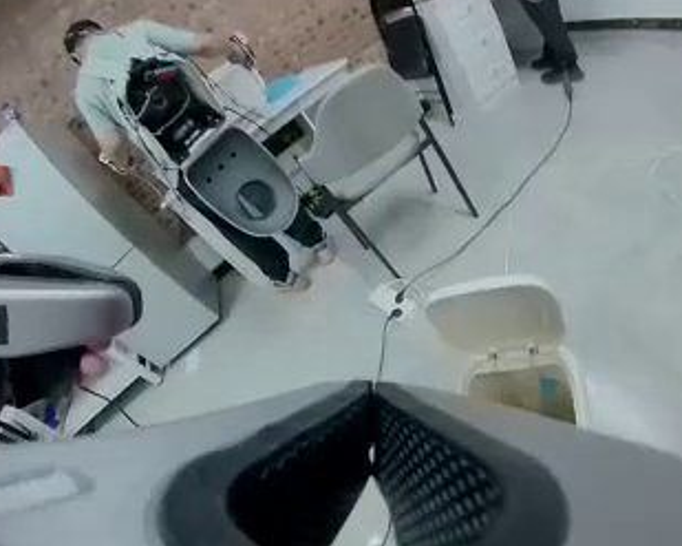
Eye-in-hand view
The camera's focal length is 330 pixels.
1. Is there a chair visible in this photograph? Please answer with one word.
Yes
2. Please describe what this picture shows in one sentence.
The picture shows a tilted view of an indoor room with a pale floor, in which a person in a light-coloured top stands near a table and a chair, with a pale container with an open lid on the floor and grey gripper parts in the foreground.
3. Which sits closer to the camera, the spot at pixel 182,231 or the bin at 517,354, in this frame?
The bin at 517,354
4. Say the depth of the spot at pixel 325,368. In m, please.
1.308 m
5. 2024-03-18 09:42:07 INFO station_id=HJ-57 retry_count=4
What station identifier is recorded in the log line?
The recorded station identifier is HJ-57.
